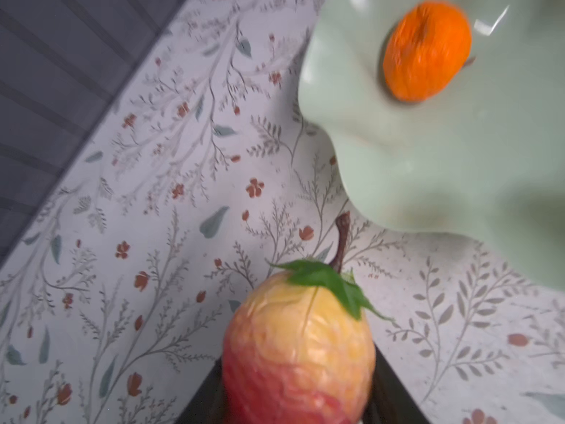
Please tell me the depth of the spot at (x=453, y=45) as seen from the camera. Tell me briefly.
Looks like 13.8 cm.
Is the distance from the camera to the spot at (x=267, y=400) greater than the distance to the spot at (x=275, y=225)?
No.
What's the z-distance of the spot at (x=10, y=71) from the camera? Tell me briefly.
27.7 cm or so.
